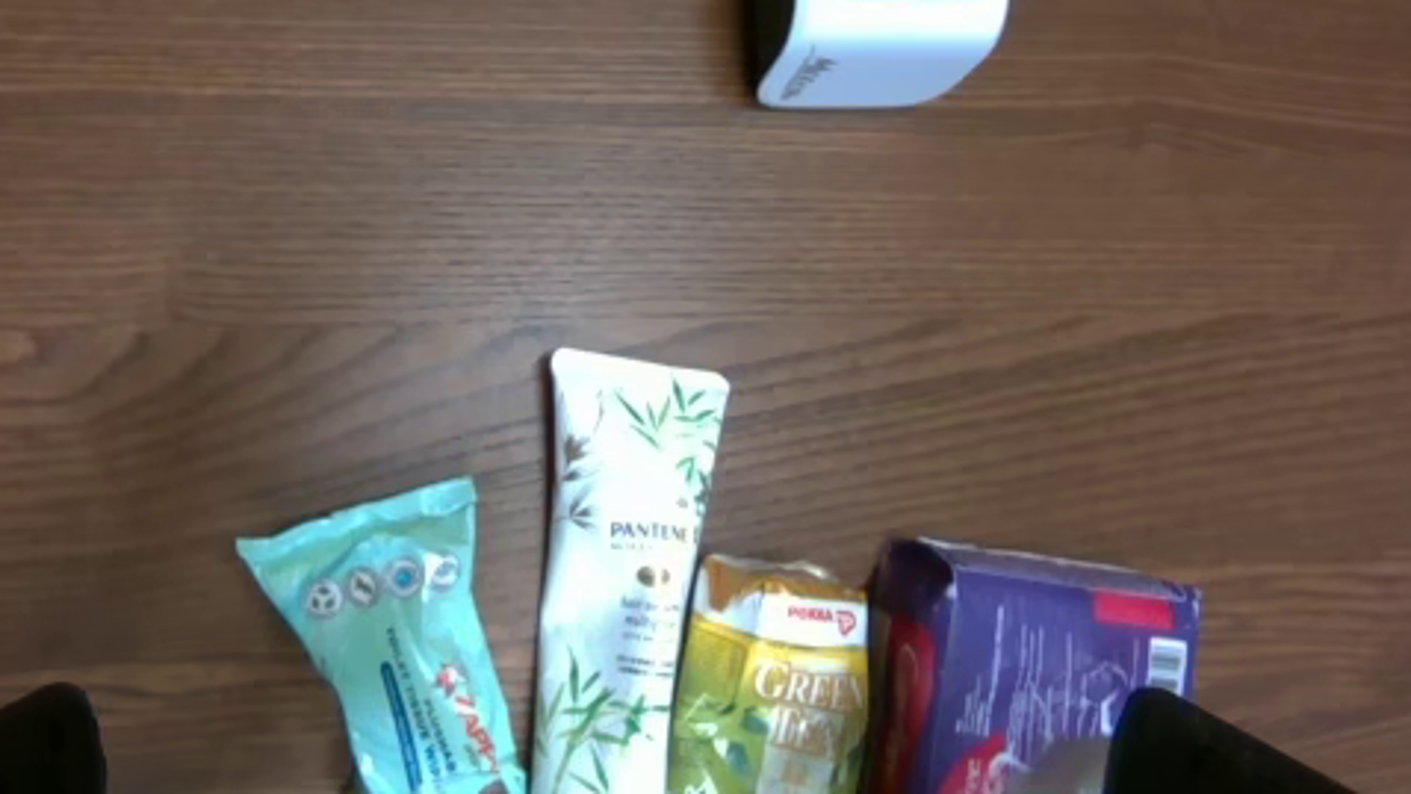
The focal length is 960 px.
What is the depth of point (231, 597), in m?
0.36
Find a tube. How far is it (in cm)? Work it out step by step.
Pixel: (633, 408)
Edges: (541, 638), (680, 645)
Span in the image = √((680 − 541)² + (645 − 638)²) = 139 px
Real span ≈ 5.2 cm
Distance from the camera = focal length × real span / span in the image = 960 × 5.2 / 139 = 35.9 cm
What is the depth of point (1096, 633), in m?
0.37
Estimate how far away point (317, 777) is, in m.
0.36
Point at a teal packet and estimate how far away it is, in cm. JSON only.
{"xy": [364, 574], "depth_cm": 34.2}
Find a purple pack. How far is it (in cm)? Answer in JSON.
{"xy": [1019, 639], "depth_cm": 36.5}
